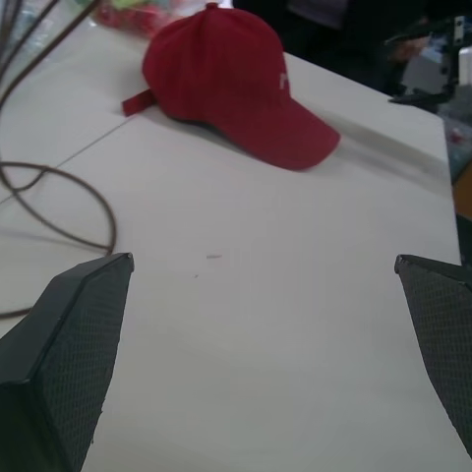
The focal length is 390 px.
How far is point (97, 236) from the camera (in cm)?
28.5
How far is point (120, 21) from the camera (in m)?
0.589
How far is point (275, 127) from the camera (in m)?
0.437
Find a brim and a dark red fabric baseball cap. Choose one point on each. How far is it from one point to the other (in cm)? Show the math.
Brim: pixel (283, 135), depth ≈ 43.7 cm
Dark red fabric baseball cap: pixel (213, 66), depth ≈ 41.0 cm
Offset in the image plane ≈ 10.3 cm
Depth offset = 43.7 - 41.0 = 2.7 cm
Straight-line distance = sqrt(offset in the image plane^2 + depth offset^2) = sqrt(10.3^2 + 2.7^2) = 10.6 cm
